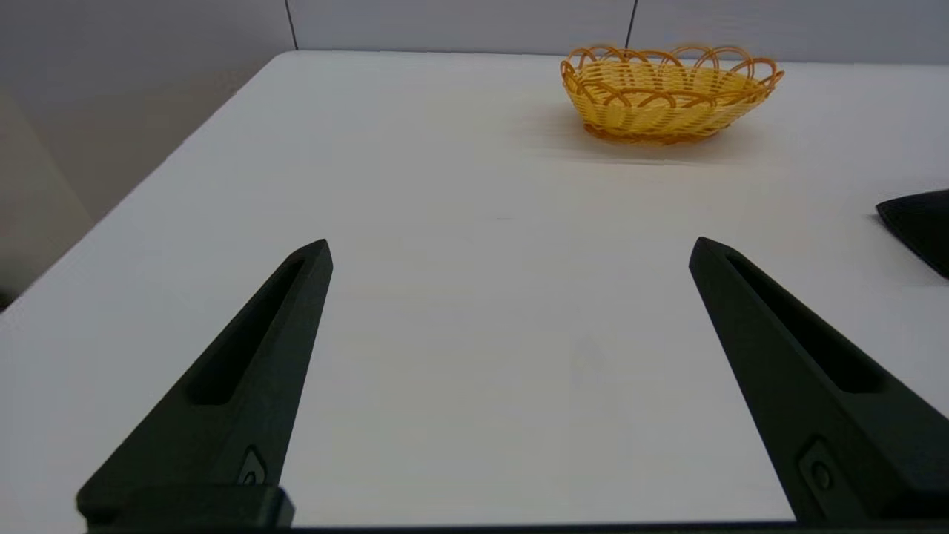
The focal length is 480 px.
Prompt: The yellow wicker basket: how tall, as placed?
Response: 5.0 cm.

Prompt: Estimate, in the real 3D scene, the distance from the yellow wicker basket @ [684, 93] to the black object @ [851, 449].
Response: 41.1 cm.

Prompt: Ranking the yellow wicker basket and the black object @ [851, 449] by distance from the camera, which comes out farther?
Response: The yellow wicker basket.

